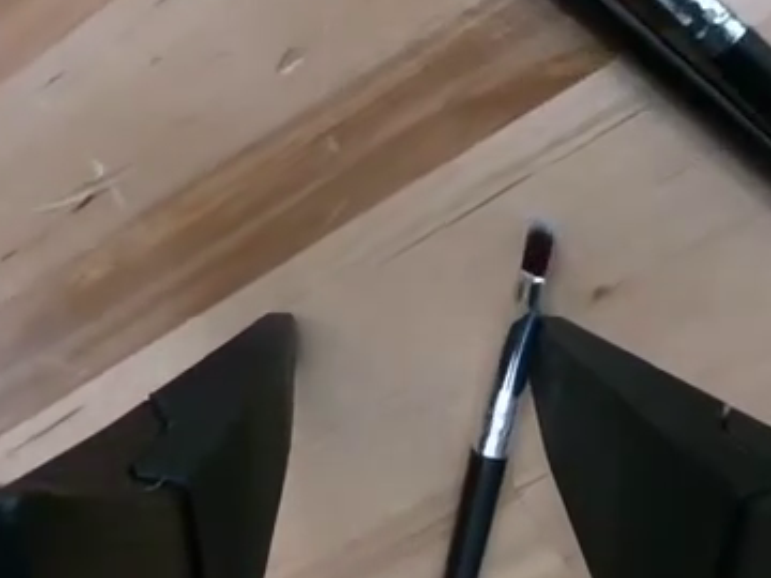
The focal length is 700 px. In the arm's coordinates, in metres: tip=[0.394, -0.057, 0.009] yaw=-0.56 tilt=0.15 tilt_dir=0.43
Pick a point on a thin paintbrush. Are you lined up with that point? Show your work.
Thin paintbrush: at (497, 414)
Spot straight below the gripper: (411, 349)
Offset right in the image ≈ 0.013 m
Offset up in the image ≈ -0.010 m
Image right, in the arm's axes = (cos(yaw), sin(yaw)) = (cos(-0.56), sin(-0.56)) = (0.847, -0.531)
Image up, in the arm's axes = (-sin(yaw), cos(yaw)) = (0.531, 0.847)
Move = offset right × image right + offset up × image up = 0.013 × (0.847, -0.531) + (-0.010) × (0.531, 0.847) = (0.006, -0.015) m
New position = tip + move = (0.394, -0.057) + (0.006, -0.015) = (0.400, -0.072) m
Length of the move = √(0.006² + (-0.015)²) = 0.016 m
Lined up (within 0.02 m)? 0.016 < 0.02, so yes
